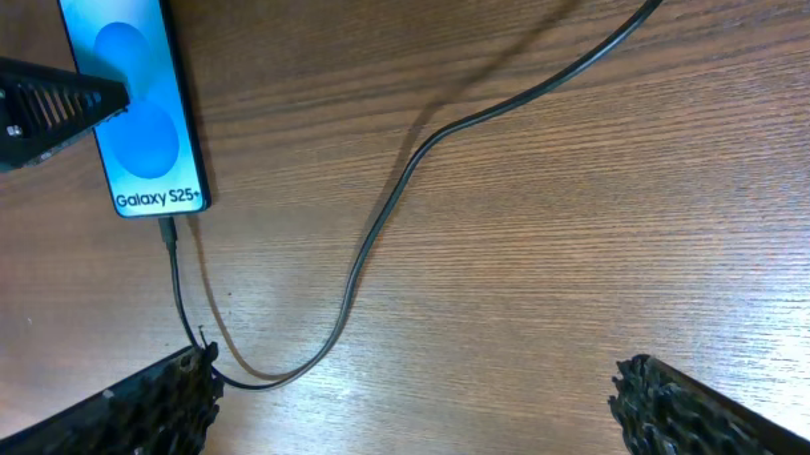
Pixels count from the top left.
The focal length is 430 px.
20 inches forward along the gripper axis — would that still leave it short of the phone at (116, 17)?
nope
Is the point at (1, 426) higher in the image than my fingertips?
nope
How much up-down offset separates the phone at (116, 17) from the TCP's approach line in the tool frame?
2.8 inches up
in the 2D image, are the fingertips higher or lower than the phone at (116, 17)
lower
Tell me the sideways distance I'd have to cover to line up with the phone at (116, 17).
8.1 inches to the left
